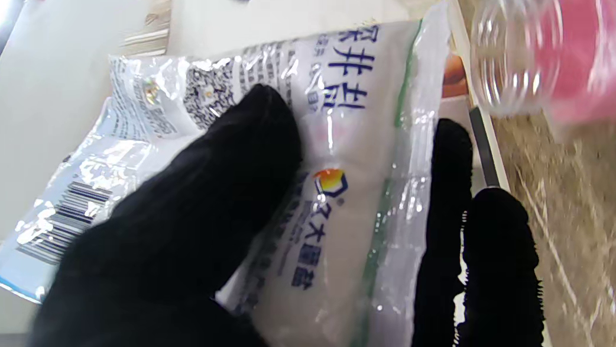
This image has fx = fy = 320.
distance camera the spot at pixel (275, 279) 8.5 centimeters
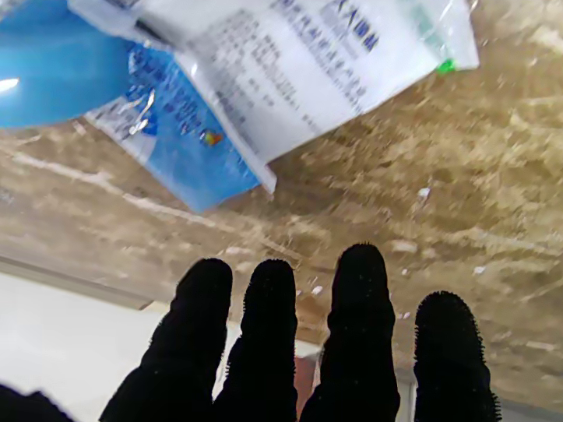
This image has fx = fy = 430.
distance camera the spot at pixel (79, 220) 31.1 centimeters
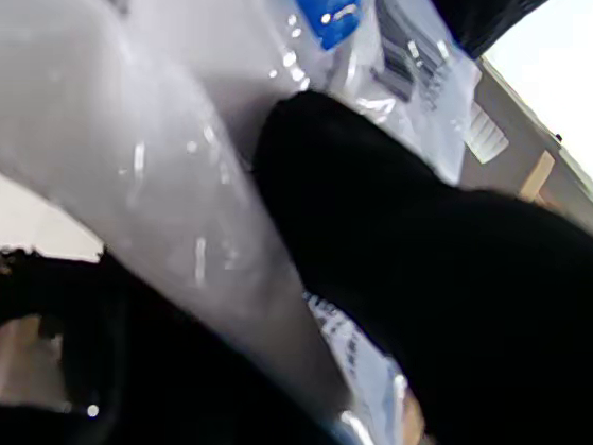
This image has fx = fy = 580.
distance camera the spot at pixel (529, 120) 117.6 centimeters
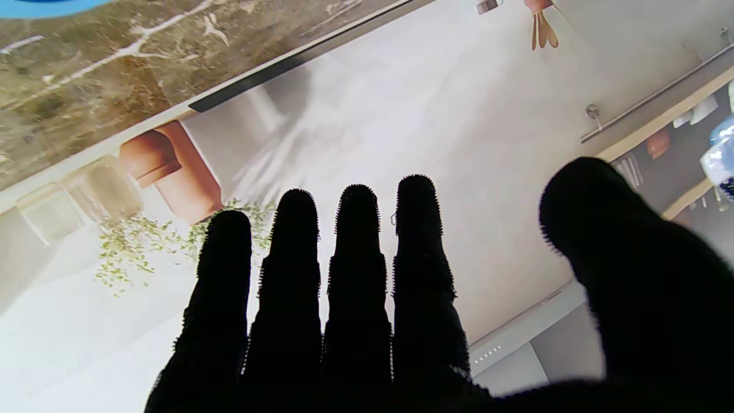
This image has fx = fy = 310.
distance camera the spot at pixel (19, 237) 46.1 centimeters
